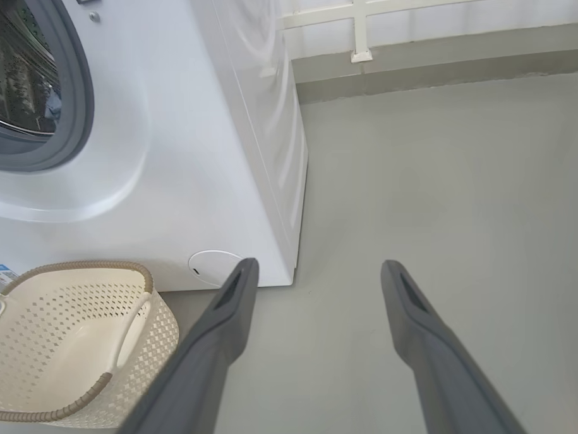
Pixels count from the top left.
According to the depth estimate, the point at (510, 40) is 92.3 centimeters from the camera.
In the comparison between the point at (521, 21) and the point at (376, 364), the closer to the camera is the point at (376, 364).
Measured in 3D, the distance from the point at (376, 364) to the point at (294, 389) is 11.6 centimeters.
